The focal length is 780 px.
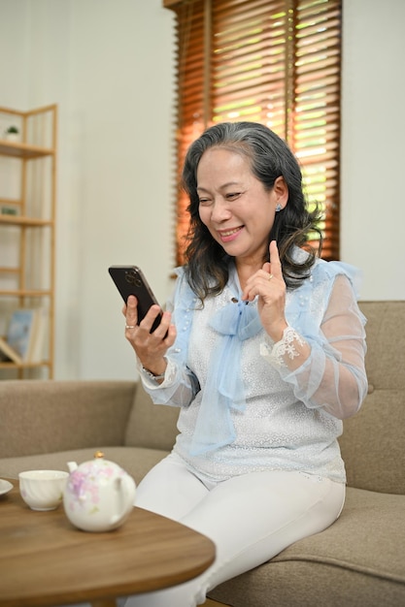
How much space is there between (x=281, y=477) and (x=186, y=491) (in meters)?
0.20

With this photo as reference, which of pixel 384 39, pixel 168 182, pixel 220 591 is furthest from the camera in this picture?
pixel 168 182

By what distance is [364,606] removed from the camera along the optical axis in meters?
1.30

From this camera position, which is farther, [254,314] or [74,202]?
[74,202]

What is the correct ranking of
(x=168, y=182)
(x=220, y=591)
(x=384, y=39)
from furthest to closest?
1. (x=168, y=182)
2. (x=384, y=39)
3. (x=220, y=591)

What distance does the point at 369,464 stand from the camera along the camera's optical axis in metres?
1.93

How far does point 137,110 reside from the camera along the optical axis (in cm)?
341

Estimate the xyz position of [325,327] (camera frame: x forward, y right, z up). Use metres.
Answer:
(1.56, 0.25, -0.05)

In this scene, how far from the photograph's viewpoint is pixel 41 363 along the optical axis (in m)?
3.51

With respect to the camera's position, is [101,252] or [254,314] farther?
[101,252]

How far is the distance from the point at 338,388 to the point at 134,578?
2.10ft

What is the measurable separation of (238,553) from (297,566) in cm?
12

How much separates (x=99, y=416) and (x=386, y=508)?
1.18m

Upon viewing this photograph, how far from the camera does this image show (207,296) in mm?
1761

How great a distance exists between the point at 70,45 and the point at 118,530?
3140mm

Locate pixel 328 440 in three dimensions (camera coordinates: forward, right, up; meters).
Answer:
(1.56, 0.25, -0.28)

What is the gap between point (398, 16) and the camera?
2383 millimetres

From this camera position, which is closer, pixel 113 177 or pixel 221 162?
pixel 221 162

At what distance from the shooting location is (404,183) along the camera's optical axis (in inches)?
93.0

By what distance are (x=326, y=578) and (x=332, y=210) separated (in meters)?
1.48

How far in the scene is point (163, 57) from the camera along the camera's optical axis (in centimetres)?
329

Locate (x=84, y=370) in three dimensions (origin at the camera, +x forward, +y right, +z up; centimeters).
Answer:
(363, -55, -32)

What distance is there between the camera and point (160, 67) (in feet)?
10.9
